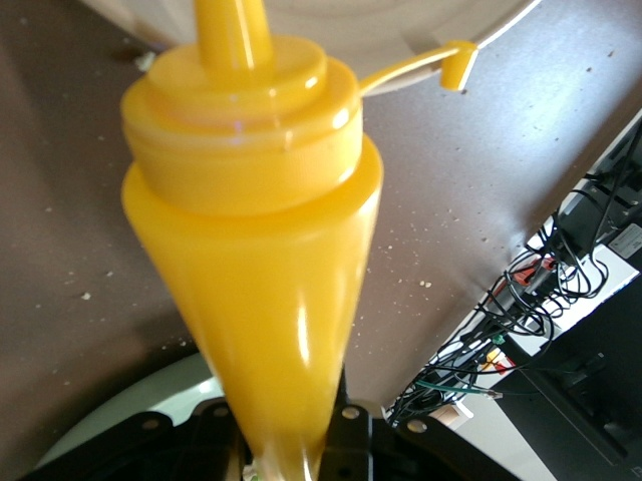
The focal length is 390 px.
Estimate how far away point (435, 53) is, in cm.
12.4
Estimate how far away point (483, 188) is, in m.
0.295
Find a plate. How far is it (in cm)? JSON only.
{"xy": [368, 34], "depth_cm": 11.8}
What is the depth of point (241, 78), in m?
0.054
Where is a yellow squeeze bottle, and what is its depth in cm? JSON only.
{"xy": [253, 185], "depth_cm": 5.3}
